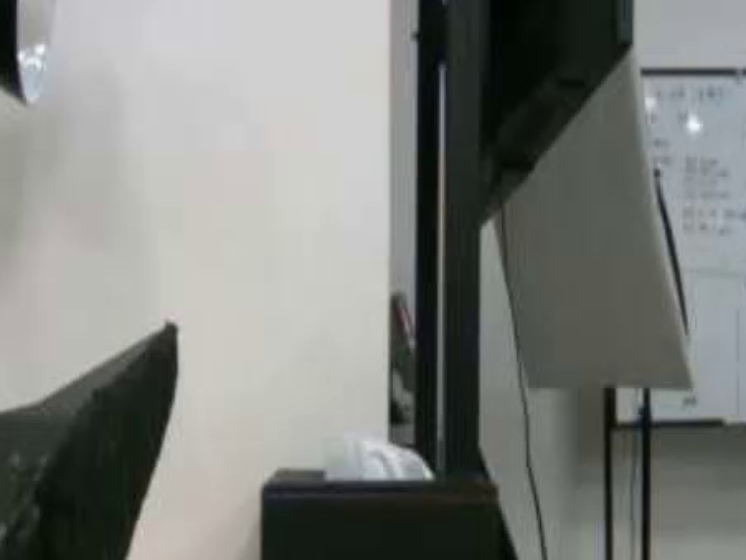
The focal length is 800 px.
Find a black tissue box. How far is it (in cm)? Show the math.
Pixel: (365, 559)
Edges: (261, 552), (497, 552)
Size in pixels = 497 − 261 = 236 px
Physical size ≈ 19.7 cm
Depth = focal length × physical size / size in pixels = 800 × 19.7 / 236 = 66.8 cm
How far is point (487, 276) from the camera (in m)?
2.914
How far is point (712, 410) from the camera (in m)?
2.820
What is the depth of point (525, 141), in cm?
99.0
